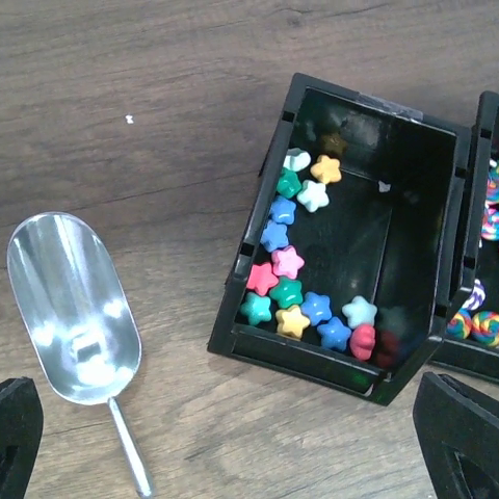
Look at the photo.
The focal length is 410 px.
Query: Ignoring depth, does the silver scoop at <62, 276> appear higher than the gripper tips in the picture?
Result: Yes.
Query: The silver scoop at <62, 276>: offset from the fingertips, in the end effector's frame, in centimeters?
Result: Shift 9.7 cm to the left, 4.2 cm down and 14.0 cm forward.
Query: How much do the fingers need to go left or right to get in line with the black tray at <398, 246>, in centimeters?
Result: That's 12.5 cm to the right.
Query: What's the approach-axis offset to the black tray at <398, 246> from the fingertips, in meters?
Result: Roughly 0.198 m ahead of the tips.
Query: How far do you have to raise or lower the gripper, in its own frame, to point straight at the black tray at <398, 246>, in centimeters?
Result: In the gripper's frame, the vertical correction needed to align with the black tray at <398, 246> is 4.9 cm down.
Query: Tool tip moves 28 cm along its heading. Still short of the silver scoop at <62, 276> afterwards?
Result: No
